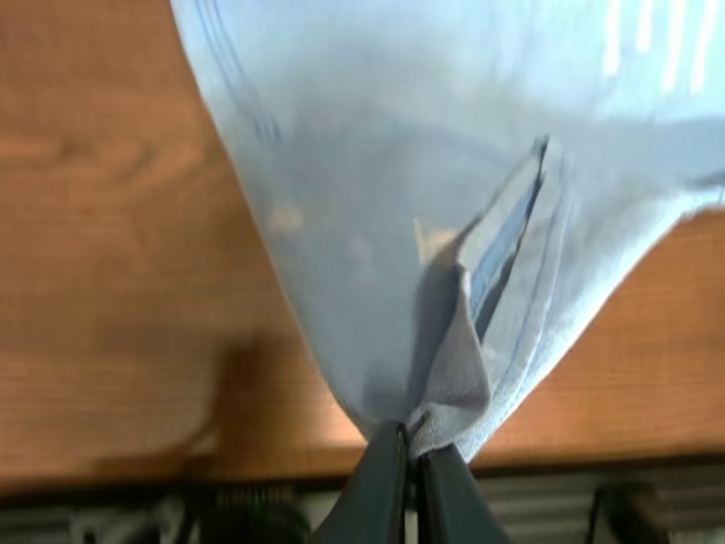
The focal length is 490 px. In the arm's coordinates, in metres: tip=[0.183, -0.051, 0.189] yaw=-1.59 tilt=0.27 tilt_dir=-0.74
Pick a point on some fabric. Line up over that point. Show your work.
Fabric: pixel (459, 227)
Where the gripper would land: (352, 243)
Gap right in the image: about 0.065 m
Gap up in the image: about 0.008 m
Image right, in the arm's axes = (cos(yaw), sin(yaw)) = (cos(-1.59), sin(-1.59)) = (-0.019, -1.000)
Image up, in the arm's axes = (-sin(yaw), cos(yaw)) = (1.000, -0.019)
Move = gap right * image right + gap up * image up = 0.065 * (-0.019, -1.000) + 0.008 * (1.000, -0.019) = (0.007, -0.065) m
New position = tip + move = (0.183, -0.051) + (0.007, -0.065) = (0.190, -0.116) m
Length of the move = sqrt(0.007^2 + (-0.065)^2) = 0.065 m
Lined up before moving (within 0.02 m)? 0.065 >= 0.02, so no
